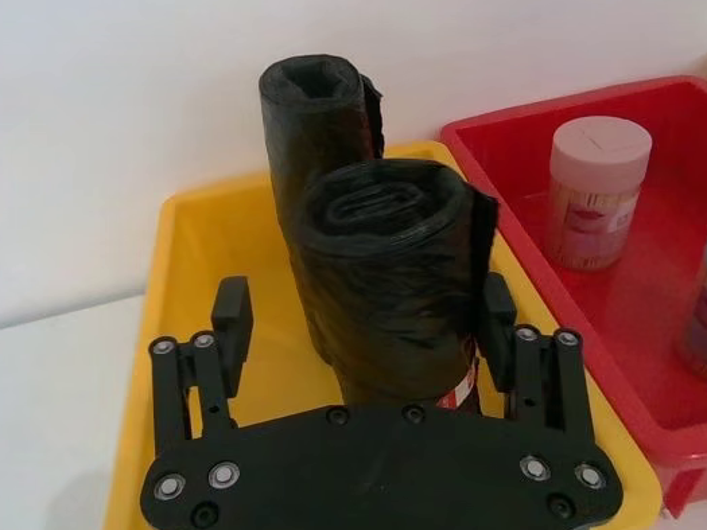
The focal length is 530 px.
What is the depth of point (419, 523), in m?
0.096
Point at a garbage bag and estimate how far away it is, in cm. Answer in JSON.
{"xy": [420, 233], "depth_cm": 13.1}
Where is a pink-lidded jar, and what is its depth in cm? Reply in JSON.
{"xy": [599, 152], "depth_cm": 29.2}
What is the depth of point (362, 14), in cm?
30.2
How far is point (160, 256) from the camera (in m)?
0.301
